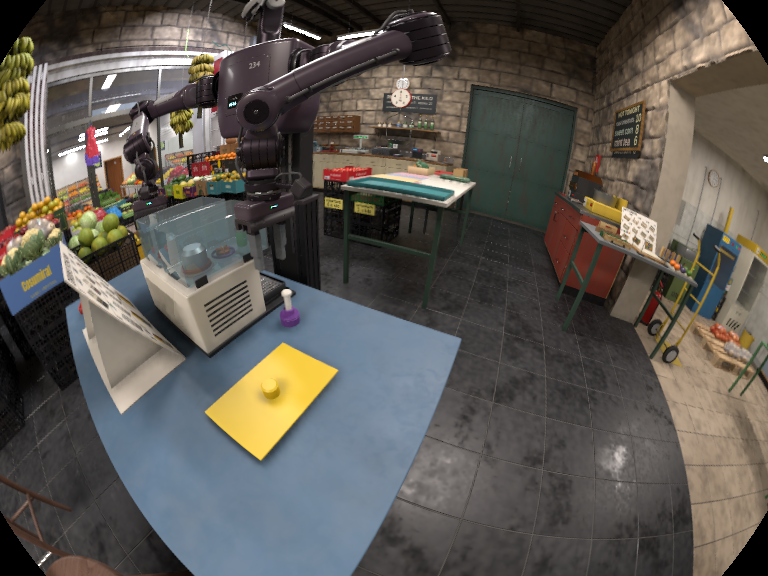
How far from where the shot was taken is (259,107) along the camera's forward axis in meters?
0.30

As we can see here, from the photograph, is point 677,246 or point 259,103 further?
point 677,246

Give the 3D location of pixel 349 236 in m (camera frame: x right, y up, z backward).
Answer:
(-0.258, 0.385, -1.966)

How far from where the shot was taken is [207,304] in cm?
42.0

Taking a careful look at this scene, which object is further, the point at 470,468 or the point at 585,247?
the point at 585,247

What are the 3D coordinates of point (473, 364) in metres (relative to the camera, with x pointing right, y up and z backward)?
(0.536, -0.458, -1.499)

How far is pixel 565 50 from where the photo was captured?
2.56 m

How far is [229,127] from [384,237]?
105.10 inches

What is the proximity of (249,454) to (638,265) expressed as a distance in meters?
3.02

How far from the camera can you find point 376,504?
0.27 meters

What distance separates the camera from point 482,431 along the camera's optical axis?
3.616 feet

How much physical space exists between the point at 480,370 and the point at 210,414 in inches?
56.48

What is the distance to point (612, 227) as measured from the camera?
1.53 metres

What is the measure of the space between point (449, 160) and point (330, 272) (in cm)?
353.7

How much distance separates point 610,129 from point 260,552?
4.65 m

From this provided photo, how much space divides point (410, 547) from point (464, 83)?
5.74 m

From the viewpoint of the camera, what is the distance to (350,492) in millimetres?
282

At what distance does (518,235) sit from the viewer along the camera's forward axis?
3925 mm

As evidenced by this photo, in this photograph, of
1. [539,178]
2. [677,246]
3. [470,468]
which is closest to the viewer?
[470,468]

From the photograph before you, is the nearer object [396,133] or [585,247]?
[585,247]

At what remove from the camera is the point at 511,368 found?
4.829ft

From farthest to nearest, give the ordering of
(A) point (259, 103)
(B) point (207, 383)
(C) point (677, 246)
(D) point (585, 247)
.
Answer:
(C) point (677, 246)
(D) point (585, 247)
(B) point (207, 383)
(A) point (259, 103)

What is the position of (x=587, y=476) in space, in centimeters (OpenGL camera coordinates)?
(99.3, -92.0, -80.0)
